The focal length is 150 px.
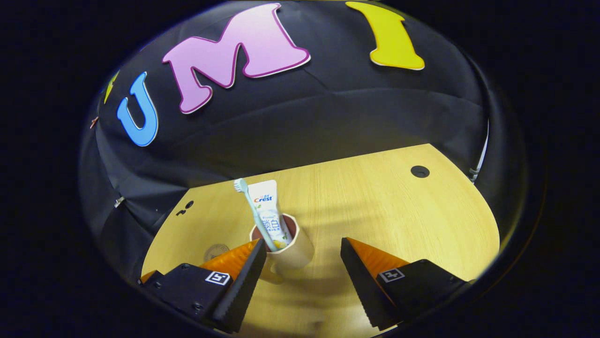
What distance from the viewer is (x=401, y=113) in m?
0.32

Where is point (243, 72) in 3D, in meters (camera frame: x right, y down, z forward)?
(-0.131, -0.262, 0.253)

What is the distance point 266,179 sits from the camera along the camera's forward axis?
0.52m

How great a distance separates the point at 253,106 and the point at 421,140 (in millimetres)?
535

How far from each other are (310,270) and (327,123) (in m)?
0.37

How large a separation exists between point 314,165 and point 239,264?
1.438ft

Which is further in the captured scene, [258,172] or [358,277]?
[258,172]

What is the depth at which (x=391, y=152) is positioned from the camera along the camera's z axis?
0.42 meters

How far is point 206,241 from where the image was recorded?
32.3 cm

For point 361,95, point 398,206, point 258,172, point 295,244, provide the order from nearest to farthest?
point 295,244 < point 398,206 < point 361,95 < point 258,172

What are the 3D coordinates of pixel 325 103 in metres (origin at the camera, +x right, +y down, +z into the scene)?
(0.059, -0.188, 0.325)

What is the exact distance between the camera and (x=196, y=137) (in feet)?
1.27

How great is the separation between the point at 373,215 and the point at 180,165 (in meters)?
0.70

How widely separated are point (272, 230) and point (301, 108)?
30.6cm

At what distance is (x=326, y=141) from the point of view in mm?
417

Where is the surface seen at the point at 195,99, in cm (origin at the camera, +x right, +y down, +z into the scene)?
(-27.9, -22.1, 28.4)

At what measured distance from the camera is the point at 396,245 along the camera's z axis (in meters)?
0.19

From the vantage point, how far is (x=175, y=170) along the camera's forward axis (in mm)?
514

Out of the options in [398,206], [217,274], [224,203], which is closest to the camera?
[217,274]

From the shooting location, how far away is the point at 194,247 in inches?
12.18

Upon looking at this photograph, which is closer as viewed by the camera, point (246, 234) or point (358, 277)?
point (358, 277)

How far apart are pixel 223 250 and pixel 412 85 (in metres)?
0.67

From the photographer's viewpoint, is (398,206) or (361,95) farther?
(361,95)
